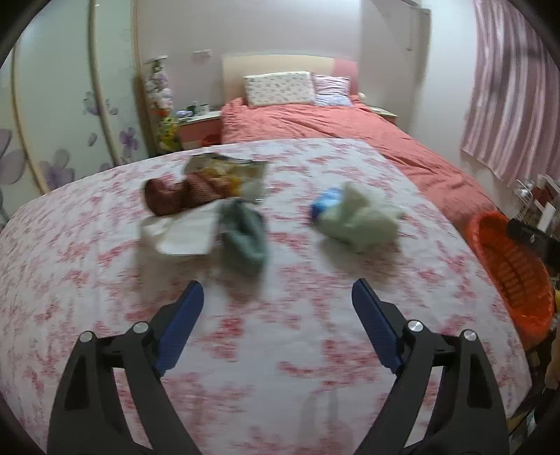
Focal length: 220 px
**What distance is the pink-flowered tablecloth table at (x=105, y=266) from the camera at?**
18.2cm

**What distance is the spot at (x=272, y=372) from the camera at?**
12.4cm

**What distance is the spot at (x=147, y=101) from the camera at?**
158.2cm

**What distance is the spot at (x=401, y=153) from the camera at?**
107.8cm

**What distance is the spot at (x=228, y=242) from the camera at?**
17.3cm

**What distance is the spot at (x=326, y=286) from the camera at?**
17.7cm

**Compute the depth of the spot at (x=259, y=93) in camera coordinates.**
171.3cm

